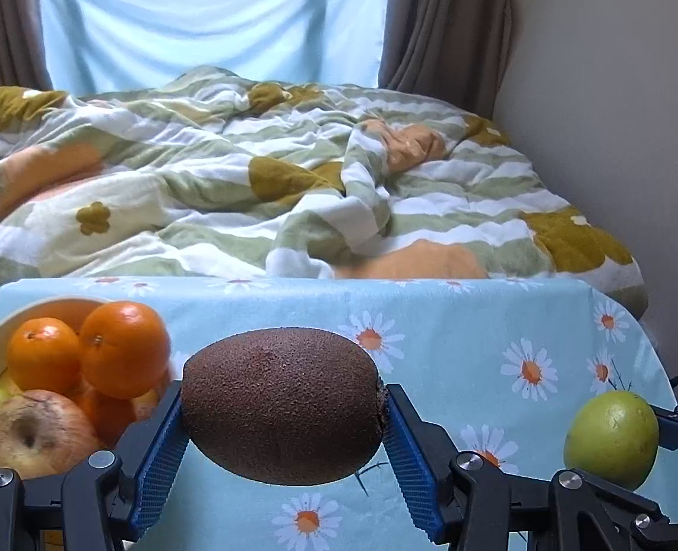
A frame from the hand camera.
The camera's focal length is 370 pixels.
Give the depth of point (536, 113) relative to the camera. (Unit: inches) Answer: 40.2 inches, roughly.
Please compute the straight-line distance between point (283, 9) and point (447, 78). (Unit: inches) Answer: Roughly 26.4 inches in a straight line.
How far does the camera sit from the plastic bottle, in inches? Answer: I can't tell, because I don't see any plastic bottle.
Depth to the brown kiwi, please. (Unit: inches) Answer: Roughly 3.5 inches from the viewpoint.
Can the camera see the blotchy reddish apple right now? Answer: Yes
